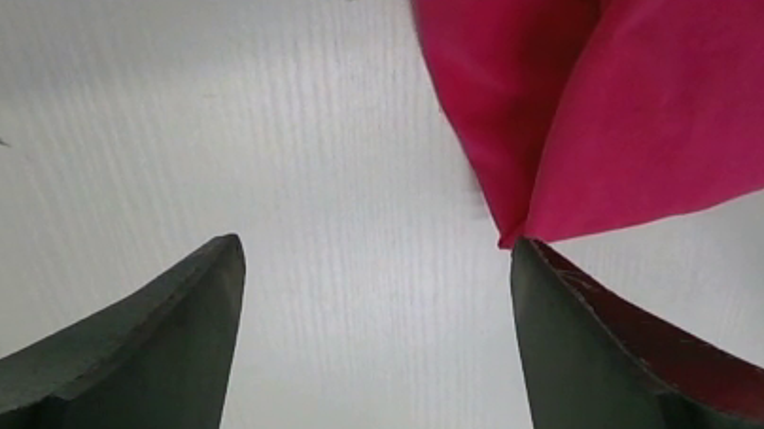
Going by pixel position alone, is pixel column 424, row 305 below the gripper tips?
yes
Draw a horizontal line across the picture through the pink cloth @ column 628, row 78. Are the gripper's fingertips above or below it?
below
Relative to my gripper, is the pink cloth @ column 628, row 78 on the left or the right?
right
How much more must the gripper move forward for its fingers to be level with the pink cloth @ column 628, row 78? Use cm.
approx. 9.9cm
